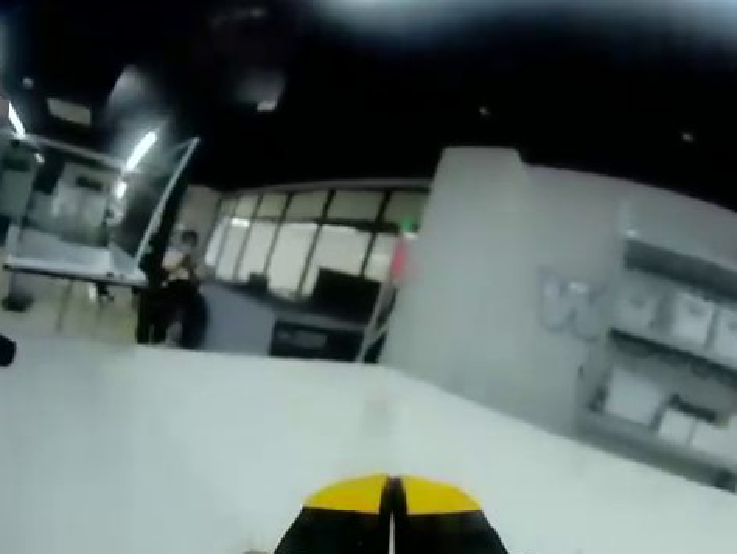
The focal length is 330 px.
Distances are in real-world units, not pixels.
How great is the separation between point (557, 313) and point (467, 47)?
210.7 cm

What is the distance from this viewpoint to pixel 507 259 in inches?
99.61

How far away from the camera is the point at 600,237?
2155mm

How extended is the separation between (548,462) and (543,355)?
78.09 inches

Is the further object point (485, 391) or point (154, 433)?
point (485, 391)

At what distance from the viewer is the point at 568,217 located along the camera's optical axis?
2339mm

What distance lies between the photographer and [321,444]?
388 mm

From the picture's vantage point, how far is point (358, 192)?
4.35 meters

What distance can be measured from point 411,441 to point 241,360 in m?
0.40

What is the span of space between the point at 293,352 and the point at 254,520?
2.09 metres

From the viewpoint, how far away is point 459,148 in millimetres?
2957

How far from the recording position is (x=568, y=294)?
7.275 feet

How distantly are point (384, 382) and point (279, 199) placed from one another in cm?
487.8

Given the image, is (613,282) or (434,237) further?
(434,237)

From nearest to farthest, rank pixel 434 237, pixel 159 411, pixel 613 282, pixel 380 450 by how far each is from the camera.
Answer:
1. pixel 159 411
2. pixel 380 450
3. pixel 613 282
4. pixel 434 237

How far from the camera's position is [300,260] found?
4.61 m

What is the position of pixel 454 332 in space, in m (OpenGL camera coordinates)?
(0.706, -0.444, -2.598)

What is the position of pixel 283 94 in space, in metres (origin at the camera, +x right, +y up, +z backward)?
(-0.133, 0.290, -0.447)

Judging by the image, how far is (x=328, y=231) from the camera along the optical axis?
4455 mm

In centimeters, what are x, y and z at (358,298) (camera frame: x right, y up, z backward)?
(-9.1, -19.1, -300.6)

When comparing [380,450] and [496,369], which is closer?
[380,450]

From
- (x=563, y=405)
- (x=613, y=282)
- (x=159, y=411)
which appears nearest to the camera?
(x=159, y=411)

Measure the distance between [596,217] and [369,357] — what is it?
2285mm
